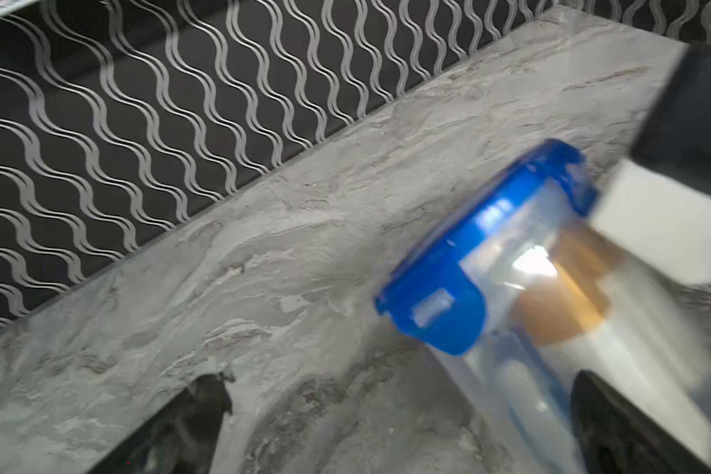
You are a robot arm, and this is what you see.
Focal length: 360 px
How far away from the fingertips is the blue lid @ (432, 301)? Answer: 2.5 cm
